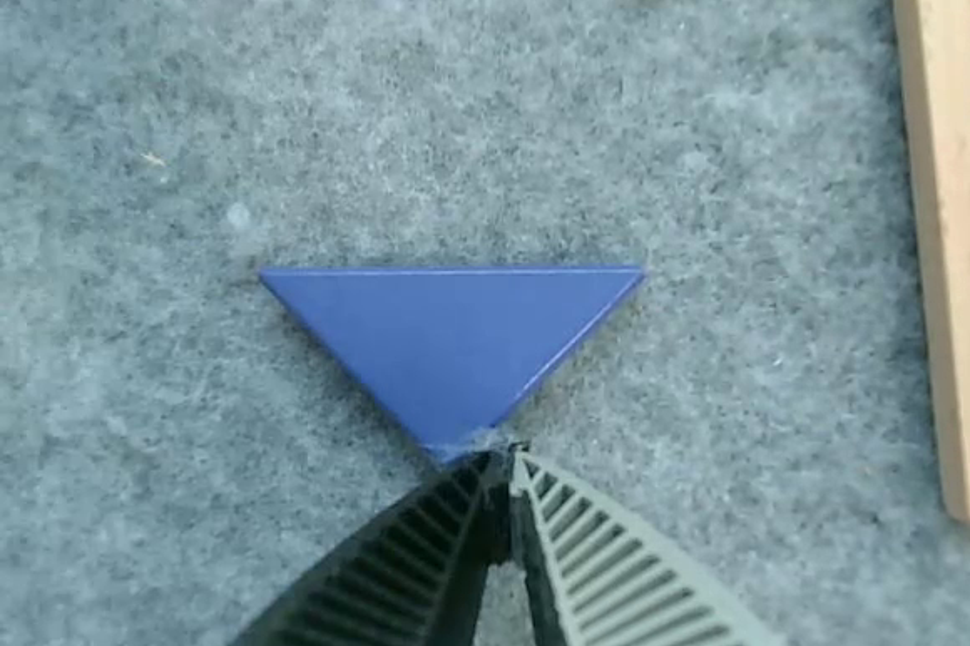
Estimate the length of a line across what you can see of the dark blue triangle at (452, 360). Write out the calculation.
Physical span: about 3.1 cm
Endpoints: (452, 268), (454, 457)
Span in the image = sqrt((454 - 452)^2 + (457 - 268)^2) = 189 px
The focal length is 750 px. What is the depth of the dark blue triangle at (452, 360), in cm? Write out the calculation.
Depth = focal length * physical span / span in the image = 750 * 3.1 / 189 = 12.3 cm
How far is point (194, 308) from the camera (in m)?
0.130
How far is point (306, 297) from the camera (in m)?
0.124
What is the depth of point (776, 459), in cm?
12.4
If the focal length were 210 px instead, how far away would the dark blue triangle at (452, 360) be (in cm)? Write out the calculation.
Depth = focal length * physical span / span in the image = 210 * 3.1 / 189 = 3.4 cm
